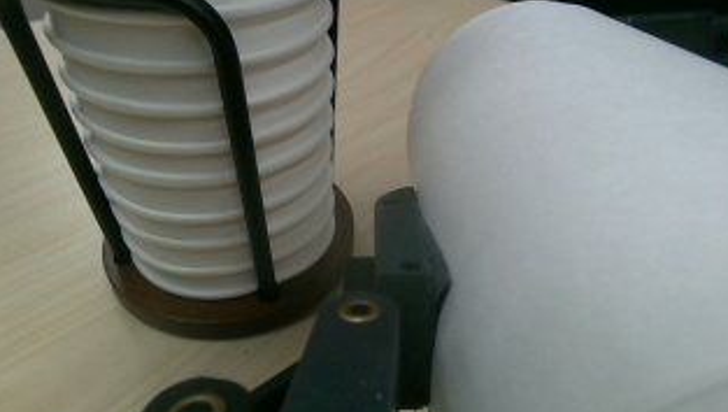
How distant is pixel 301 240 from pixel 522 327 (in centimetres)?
13.9

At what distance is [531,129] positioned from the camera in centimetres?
8.1

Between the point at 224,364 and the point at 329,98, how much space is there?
0.339 feet

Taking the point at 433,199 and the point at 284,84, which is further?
the point at 284,84

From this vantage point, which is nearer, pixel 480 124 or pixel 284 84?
pixel 480 124

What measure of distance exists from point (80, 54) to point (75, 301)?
0.370 ft

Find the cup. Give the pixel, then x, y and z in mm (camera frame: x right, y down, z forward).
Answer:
[640, 243], at (32, 4, 58)

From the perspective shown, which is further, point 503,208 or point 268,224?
point 268,224

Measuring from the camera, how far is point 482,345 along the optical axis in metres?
0.07

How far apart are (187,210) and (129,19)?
0.06 metres

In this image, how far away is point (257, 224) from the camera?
168mm

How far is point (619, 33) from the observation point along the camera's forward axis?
0.310ft

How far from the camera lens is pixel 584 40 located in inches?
3.64

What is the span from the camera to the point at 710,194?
5.7 cm

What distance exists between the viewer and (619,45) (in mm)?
89

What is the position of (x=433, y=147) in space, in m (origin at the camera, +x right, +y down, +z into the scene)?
(0.015, -0.012, 0.106)

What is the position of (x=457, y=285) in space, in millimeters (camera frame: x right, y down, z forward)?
(15, 13, 80)

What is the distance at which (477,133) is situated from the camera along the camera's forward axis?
3.61 inches
